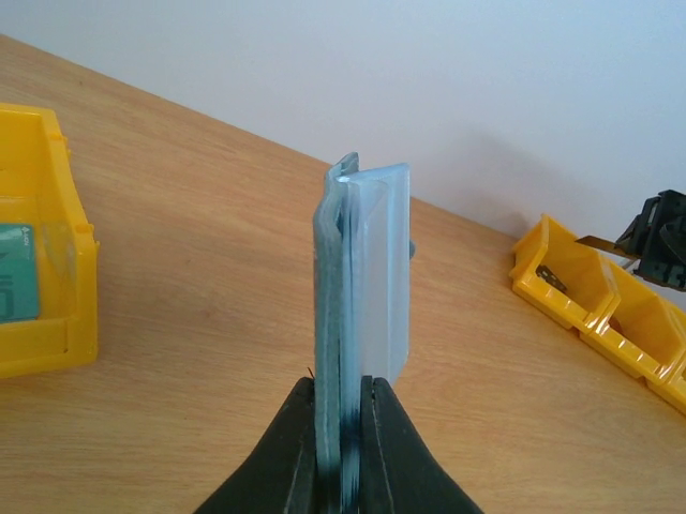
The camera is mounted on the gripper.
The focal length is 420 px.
Input: is the surface at (619, 105) more distant from the lens than the surface at (198, 437)
Output: Yes.
Input: Is the surface at (614, 444) more in the foreground than the surface at (632, 161)?
Output: Yes.
Input: Checking: how far is the surface at (286, 346) from my camera right now? Answer in centimeters. Round it.
Output: 35 cm.
Input: what is distance of the surface at (242, 384) to the camera
Answer in centimeters. Round it.
Output: 31 cm.
Input: Depth estimate for the surface at (563, 167), please. Answer in centimeters. Round it.
Output: 68 cm.
